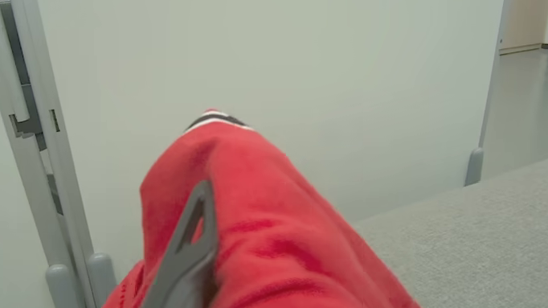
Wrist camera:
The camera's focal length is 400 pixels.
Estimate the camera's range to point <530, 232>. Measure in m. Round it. 0.47 meters
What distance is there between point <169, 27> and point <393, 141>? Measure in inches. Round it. 22 inches
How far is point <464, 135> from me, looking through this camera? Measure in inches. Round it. 42 inches
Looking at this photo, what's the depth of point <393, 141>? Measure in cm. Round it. 94 centimeters
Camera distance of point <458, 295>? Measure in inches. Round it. 15 inches
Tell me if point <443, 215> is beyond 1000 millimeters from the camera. Nope
